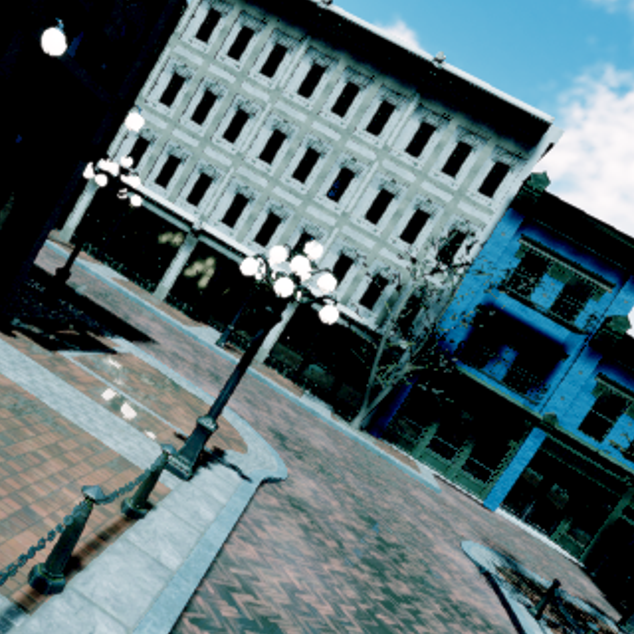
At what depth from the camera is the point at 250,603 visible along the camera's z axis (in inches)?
263

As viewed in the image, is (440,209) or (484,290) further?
(440,209)

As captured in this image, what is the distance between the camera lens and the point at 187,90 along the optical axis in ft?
87.4

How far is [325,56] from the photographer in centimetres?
2627

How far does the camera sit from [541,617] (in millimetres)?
13382

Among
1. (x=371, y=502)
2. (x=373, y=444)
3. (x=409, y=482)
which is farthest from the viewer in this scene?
(x=373, y=444)

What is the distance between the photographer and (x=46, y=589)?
4496 millimetres

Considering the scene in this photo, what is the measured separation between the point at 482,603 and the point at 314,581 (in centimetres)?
538

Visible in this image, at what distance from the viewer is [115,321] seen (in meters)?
16.9

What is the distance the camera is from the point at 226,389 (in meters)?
8.54

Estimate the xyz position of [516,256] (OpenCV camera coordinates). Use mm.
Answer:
(7301, -2245, 25363)

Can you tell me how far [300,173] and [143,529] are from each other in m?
21.5

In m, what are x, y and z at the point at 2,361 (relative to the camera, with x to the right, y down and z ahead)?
(-4.50, 0.63, 8.51)

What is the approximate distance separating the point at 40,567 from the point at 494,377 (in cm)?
2107

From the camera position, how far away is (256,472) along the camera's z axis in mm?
10850

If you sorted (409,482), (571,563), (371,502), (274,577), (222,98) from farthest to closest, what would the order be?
(222,98), (571,563), (409,482), (371,502), (274,577)

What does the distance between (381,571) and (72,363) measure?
624 centimetres

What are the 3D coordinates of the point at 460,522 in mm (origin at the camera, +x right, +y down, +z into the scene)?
(4104, 6049, 19204)

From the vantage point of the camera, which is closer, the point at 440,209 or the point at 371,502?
the point at 371,502

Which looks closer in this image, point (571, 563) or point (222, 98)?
point (571, 563)

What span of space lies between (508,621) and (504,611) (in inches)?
19.8

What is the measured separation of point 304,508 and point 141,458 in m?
3.85

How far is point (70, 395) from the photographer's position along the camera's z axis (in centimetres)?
888
